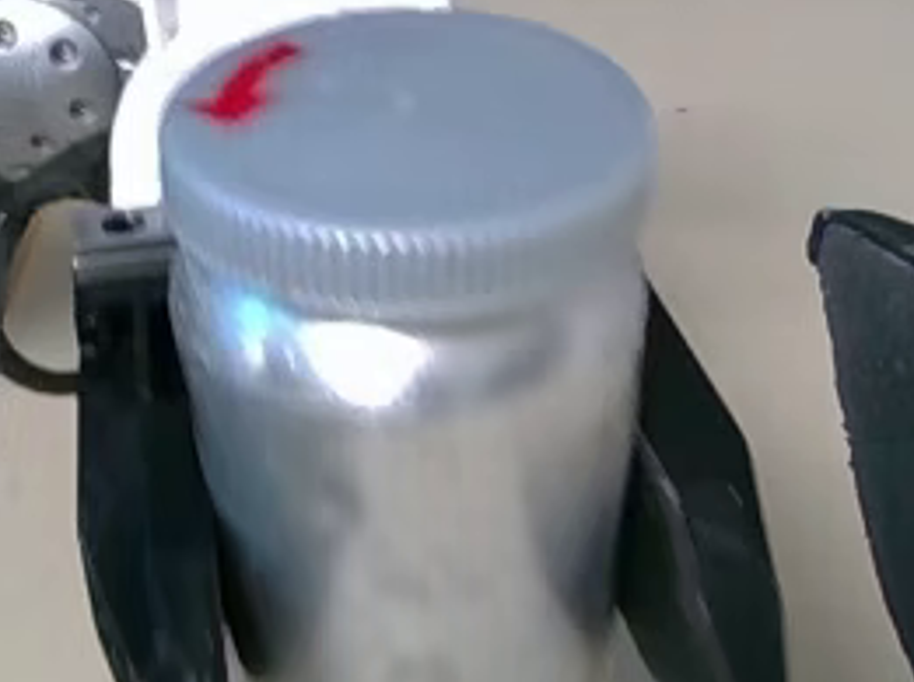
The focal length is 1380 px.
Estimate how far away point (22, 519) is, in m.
0.360
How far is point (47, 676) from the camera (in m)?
0.317
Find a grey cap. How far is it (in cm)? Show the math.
Position in the image: (365, 162)
Edge pixels: (162, 162), (653, 162)
Span in pixels = 653 - 162 = 491 px
Real span ≈ 4.6 cm
Distance = focal length * real span / span in pixels = 1380 * 4.6 / 491 = 12.9 cm
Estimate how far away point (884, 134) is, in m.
0.478
